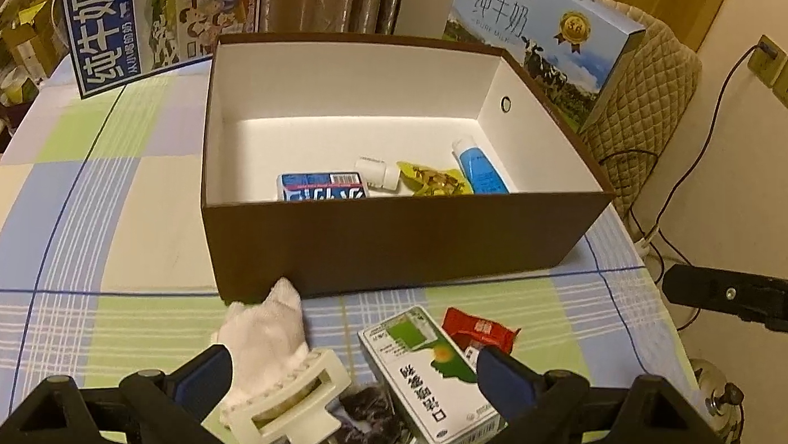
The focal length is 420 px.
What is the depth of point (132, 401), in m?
0.079
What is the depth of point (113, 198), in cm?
37.9
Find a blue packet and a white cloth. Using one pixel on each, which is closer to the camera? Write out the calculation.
Blue packet: at (321, 185), depth ≈ 38.4 cm
White cloth: at (266, 337), depth ≈ 27.7 cm
Depths: 27.7 < 38.4
Answer: white cloth
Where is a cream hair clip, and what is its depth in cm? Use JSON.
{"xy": [288, 407], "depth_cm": 26.5}
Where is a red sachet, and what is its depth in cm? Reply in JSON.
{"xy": [479, 330], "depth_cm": 32.9}
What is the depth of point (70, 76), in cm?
48.9
